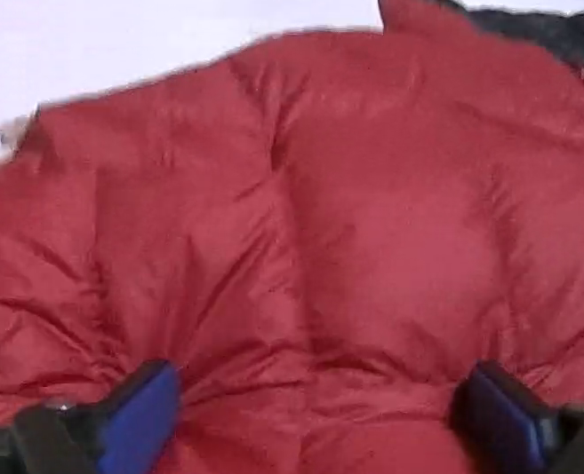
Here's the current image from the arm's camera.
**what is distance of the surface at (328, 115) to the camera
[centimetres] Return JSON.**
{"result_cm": 22.2}

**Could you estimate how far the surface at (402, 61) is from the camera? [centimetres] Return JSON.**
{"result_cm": 24.7}

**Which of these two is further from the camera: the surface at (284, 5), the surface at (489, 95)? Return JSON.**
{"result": "surface at (284, 5)"}

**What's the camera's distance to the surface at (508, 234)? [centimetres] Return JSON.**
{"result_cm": 17.7}

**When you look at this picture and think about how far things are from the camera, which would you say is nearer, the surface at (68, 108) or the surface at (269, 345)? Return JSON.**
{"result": "surface at (269, 345)"}

